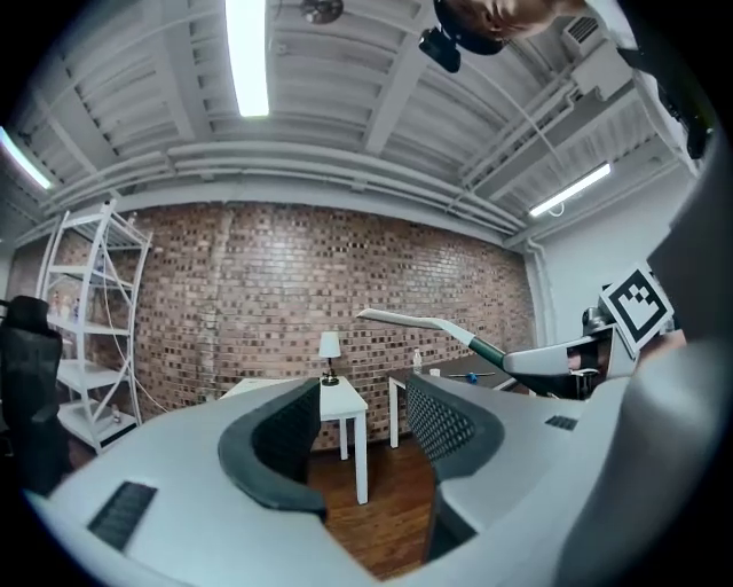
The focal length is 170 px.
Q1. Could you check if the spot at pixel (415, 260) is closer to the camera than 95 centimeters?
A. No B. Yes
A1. A.

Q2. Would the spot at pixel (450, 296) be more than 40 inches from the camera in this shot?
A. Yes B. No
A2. A.

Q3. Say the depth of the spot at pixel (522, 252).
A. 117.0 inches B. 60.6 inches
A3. A.

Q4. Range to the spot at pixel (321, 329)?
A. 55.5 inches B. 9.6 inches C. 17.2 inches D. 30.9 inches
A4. A.

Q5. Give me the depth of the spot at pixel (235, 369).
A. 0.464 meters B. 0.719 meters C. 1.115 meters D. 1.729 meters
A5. C.

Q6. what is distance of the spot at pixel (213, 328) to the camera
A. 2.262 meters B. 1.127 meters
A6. B.

